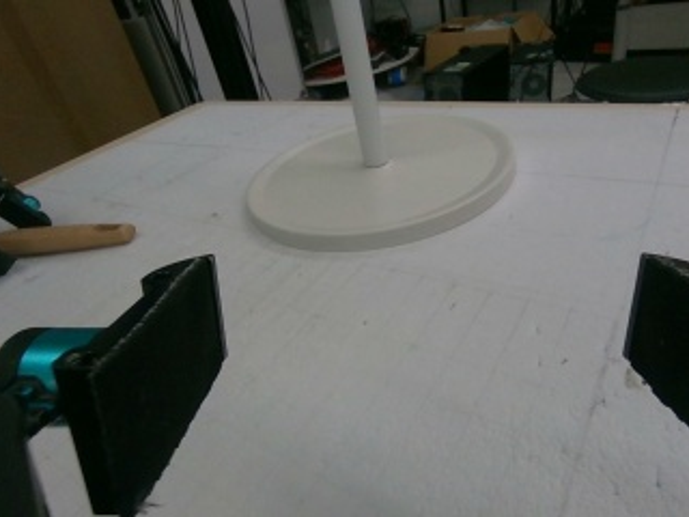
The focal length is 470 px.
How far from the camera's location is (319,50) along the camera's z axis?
3.034m

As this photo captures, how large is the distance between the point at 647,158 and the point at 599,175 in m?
0.040

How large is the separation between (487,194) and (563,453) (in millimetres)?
176

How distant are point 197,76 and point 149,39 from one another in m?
0.682

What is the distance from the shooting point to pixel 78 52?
181.5 cm

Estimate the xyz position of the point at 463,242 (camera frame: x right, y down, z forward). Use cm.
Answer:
(7.1, -1.0, 27.2)

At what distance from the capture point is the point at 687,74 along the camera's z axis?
983mm

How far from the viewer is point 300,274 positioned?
28.1 centimetres

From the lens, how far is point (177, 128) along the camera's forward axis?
0.623 metres

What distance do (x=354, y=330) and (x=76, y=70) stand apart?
6.631 ft

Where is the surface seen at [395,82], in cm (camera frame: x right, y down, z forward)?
(30.1, -102.9, 272.6)

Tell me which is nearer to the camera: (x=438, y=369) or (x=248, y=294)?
(x=438, y=369)

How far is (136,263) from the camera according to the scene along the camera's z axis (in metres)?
0.339

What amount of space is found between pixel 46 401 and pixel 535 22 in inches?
114.58

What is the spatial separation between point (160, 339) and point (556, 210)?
0.261 m

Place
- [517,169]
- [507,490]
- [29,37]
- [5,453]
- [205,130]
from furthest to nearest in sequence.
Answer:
[29,37] → [205,130] → [517,169] → [507,490] → [5,453]

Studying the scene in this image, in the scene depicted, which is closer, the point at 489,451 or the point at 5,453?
the point at 5,453

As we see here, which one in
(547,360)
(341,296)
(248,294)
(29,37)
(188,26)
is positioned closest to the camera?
(547,360)

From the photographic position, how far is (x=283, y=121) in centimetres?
55.2

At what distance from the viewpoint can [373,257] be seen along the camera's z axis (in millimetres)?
280

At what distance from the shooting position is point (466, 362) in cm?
19.8

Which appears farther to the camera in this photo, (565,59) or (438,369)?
(565,59)

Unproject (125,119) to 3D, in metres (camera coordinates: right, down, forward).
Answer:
(-0.902, -0.577, 1.992)
